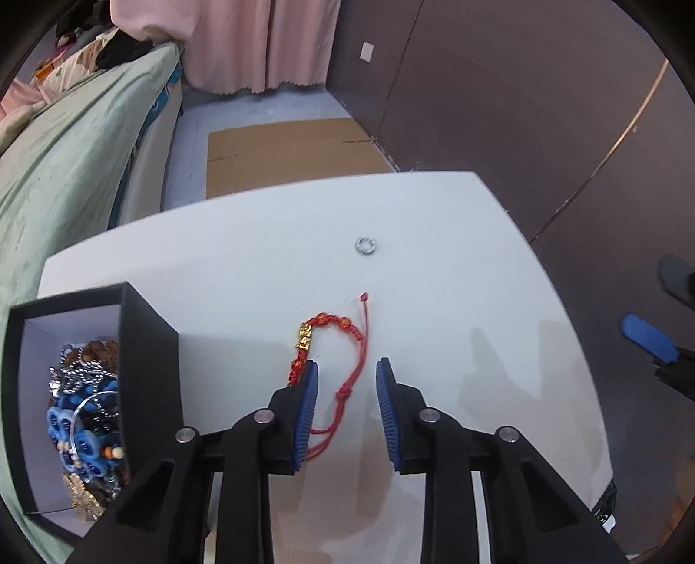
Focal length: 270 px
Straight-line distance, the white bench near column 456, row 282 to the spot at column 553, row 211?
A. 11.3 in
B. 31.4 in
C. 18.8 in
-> C
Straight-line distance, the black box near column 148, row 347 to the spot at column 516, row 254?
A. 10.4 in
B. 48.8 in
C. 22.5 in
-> A
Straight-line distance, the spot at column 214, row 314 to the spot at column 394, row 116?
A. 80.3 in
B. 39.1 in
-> B
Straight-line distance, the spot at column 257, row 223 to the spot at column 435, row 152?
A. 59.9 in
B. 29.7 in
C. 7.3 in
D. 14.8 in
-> B
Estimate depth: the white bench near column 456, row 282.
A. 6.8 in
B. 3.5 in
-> A
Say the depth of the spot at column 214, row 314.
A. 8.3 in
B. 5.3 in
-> B
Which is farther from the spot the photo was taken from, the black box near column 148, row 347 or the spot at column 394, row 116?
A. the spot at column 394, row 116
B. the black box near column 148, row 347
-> A
